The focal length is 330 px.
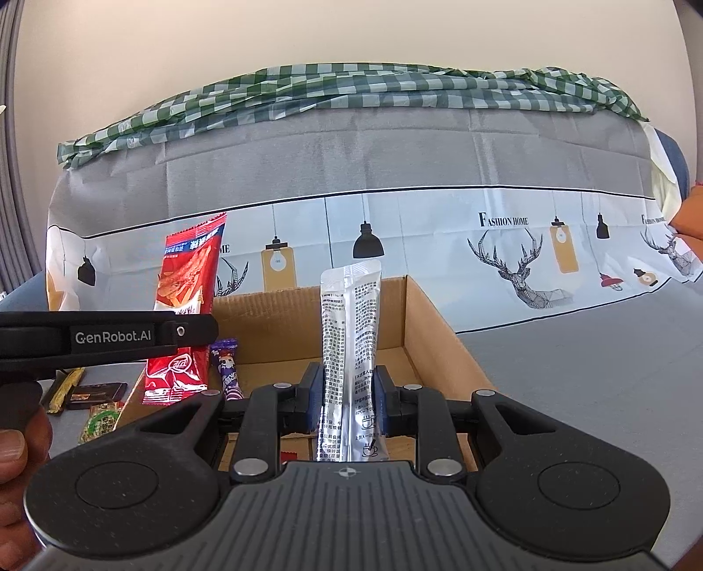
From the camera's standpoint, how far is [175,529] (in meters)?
0.037

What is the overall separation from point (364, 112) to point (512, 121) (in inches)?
13.30

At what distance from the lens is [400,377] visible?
1.240 feet

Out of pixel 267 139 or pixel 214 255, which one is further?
pixel 267 139

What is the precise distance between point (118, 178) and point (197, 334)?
0.609m

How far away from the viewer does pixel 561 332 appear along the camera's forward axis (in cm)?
45.0

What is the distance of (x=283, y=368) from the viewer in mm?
412

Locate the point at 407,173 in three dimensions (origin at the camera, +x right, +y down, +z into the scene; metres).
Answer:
(0.114, -0.234, 0.592)

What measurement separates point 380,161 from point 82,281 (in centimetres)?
63.8

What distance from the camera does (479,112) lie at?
0.585 m

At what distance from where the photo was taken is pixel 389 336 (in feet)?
1.397

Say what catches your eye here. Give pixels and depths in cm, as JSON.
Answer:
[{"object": "green-yellow packet", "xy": [101, 422], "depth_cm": 31.1}, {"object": "purple candy wrapper", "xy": [228, 365], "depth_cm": 36.3}, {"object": "cardboard box", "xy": [434, 325], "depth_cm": 31.2}, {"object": "silver sachet", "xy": [349, 334], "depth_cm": 12.8}]

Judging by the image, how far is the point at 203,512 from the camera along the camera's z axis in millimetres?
42

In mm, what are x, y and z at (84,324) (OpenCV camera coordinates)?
(-88, 10, 82)

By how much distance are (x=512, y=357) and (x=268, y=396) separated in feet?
1.374

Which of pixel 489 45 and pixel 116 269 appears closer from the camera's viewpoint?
pixel 116 269

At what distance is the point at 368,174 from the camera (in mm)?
587

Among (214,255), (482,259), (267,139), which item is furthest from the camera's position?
(482,259)
